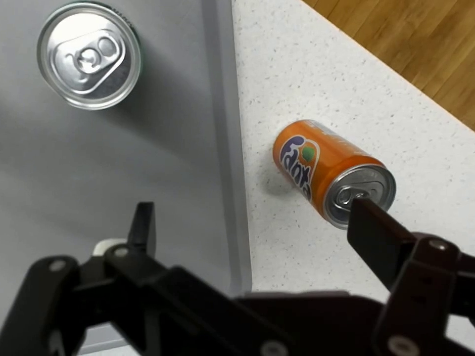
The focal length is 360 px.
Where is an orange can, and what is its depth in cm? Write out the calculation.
Pixel: (336, 173)
Edges: (305, 197), (358, 147)
Size in the image = sqrt((358 - 305)^2 + (197 - 147)^2) = 73 px
Actual size: about 5.1 cm
Distance = focal length * actual size / size in the image = 360 * 5.1 / 73 = 25.2 cm
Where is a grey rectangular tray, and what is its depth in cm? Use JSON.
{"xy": [15, 174], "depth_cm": 32.0}
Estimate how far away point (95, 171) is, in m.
0.328
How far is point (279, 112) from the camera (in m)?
0.331
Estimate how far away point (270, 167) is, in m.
0.354
